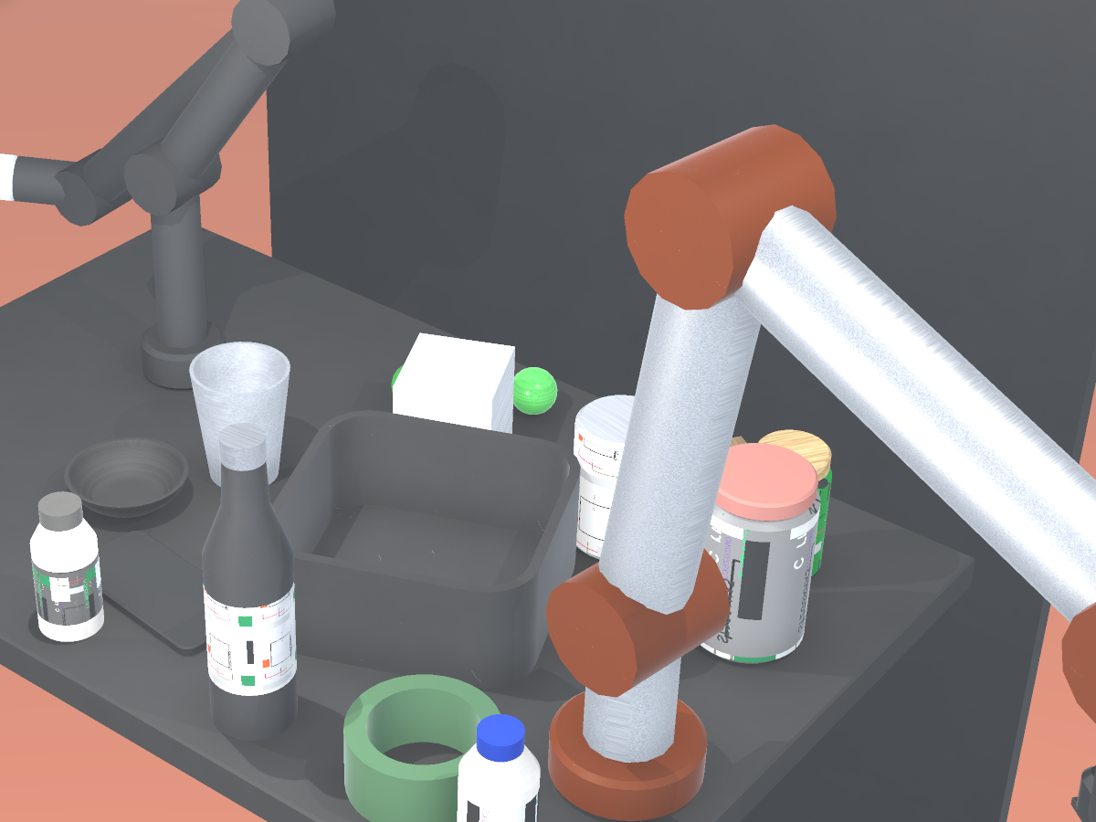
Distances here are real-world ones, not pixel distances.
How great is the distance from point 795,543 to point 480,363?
0.342 metres

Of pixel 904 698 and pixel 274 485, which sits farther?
pixel 904 698

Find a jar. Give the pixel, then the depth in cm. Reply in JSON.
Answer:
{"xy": [764, 550], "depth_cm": 157.2}

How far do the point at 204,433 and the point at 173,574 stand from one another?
0.136 metres

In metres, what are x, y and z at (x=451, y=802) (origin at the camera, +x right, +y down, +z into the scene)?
(-0.062, 0.253, 1.466)

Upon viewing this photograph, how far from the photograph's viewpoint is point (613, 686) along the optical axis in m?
1.435

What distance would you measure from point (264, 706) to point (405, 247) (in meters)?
0.759

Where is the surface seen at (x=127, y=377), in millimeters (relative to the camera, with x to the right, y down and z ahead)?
(-357, -28, 1921)

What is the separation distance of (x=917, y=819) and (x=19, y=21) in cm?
258.7

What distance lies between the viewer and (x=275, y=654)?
4.964 feet

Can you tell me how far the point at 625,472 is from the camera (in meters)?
1.372

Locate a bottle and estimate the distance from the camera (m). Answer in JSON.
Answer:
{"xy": [249, 597], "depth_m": 1.479}

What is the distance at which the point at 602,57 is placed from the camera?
1949mm

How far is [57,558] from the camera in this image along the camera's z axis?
1.586m

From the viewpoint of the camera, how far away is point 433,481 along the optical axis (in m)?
1.750

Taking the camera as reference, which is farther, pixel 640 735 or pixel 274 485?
pixel 274 485

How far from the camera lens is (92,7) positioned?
4.137 metres

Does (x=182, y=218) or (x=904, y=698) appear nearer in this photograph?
(x=182, y=218)

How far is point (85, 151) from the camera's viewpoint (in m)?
3.661
